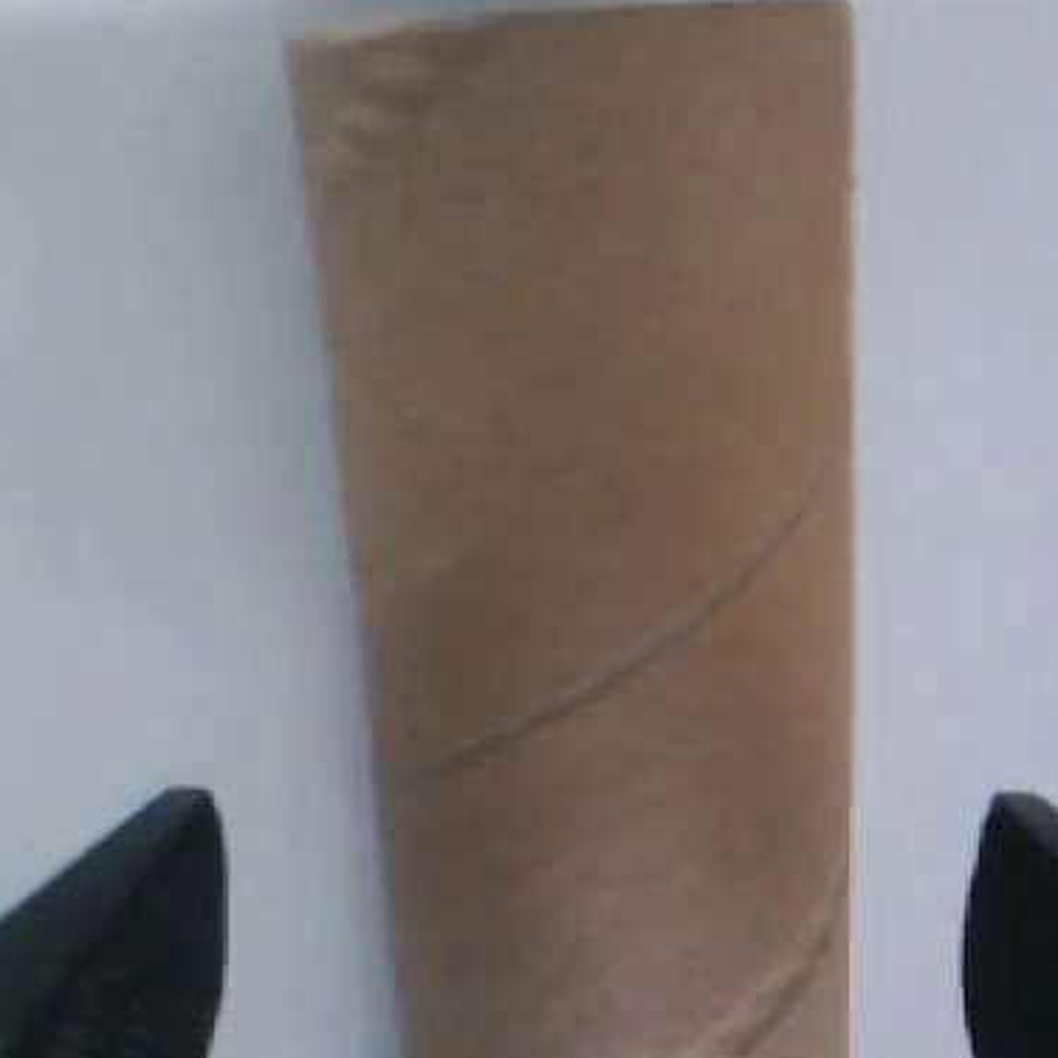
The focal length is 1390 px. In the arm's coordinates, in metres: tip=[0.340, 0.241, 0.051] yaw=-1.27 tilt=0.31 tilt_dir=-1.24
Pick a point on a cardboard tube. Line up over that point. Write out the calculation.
Cardboard tube: at (585, 213)
Going straight down, the gripper lands at: (610, 894)
Error right in the image ≈ -0.004 m
Error up in the image ≈ 0.059 m
Image right, in the arm's axes = (cos(yaw), sin(yaw)) = (cos(-1.27), sin(-1.27)) = (0.296, -0.955)
Image up, in the arm's axes = (-sin(yaw), cos(yaw)) = (0.955, 0.296)
Move = error right × image right + error up × image up = -0.004 × (0.296, -0.955) + 0.059 × (0.955, 0.296) = (0.055, 0.021) m
Target = tip + move = (0.340, 0.241) + (0.055, 0.021) = (0.395, 0.262) m
Length of the move = √(0.055² + 0.021²) = 0.059 m
Lined up before moving (within 0.02 m)? 0.059 ≥ 0.02, so no
